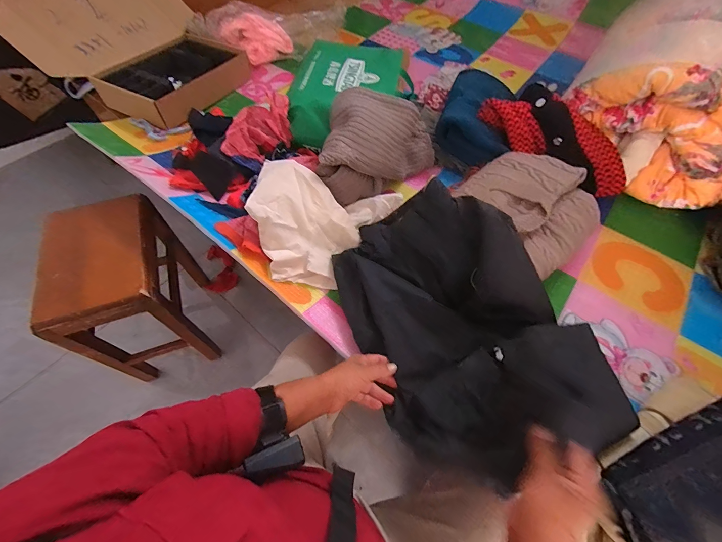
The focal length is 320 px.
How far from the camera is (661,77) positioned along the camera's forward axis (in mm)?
666

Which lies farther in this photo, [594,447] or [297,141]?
[297,141]

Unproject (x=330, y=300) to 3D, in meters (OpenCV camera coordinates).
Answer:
(-0.061, 0.059, 0.637)

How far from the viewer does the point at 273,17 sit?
1067mm

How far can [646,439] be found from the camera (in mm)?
475

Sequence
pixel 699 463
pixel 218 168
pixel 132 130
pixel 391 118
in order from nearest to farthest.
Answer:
pixel 699 463, pixel 391 118, pixel 218 168, pixel 132 130

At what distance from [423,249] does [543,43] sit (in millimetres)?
1185

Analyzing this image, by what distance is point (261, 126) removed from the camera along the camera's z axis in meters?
0.809

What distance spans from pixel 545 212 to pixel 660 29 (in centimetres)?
55.7

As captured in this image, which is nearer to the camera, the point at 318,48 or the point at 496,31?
the point at 318,48

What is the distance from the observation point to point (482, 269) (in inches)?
21.47

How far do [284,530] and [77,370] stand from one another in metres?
1.223

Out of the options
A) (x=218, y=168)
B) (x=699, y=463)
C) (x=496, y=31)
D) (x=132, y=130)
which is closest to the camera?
(x=699, y=463)

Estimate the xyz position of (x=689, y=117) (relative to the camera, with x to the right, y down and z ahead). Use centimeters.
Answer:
(69.9, -32.8, 67.8)

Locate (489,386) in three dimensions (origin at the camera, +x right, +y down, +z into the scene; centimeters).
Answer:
(20.6, 18.5, 51.0)

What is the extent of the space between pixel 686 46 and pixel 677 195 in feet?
1.035

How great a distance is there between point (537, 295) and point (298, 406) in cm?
41.3

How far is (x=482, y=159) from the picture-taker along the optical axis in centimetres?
81.7

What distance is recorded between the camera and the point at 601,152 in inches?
30.23

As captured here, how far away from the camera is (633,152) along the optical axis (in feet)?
2.495

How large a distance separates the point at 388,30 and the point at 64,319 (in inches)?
57.18

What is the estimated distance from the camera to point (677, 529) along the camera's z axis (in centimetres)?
39.5
